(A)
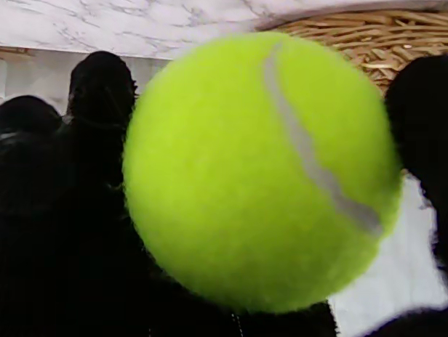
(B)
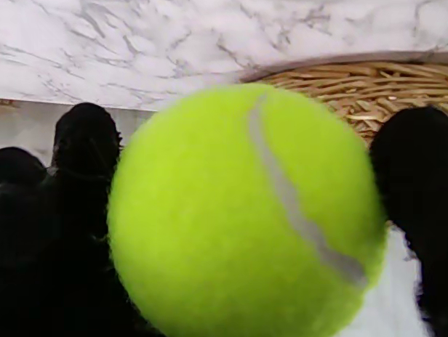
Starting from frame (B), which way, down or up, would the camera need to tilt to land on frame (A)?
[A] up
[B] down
[B] down

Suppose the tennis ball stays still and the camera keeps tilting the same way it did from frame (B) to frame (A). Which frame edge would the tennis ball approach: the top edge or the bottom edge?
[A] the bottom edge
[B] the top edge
[B] the top edge

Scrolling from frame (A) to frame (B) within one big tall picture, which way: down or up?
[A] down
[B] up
[B] up

